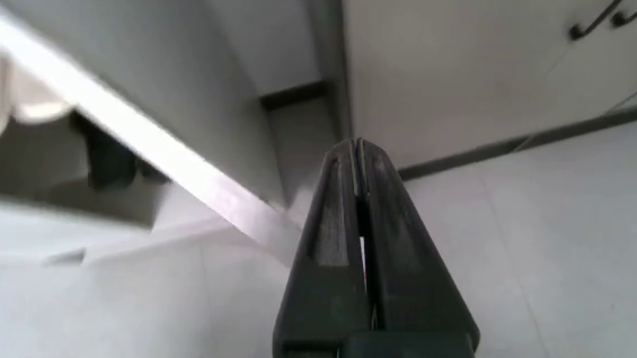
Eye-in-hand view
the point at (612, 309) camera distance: 84 cm.
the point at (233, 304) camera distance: 94 cm.
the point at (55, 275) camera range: 103 cm.
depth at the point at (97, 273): 100 cm.
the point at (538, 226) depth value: 89 cm.
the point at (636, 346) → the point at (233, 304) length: 95 cm.
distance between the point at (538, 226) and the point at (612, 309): 24 cm.
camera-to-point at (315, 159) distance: 101 cm.
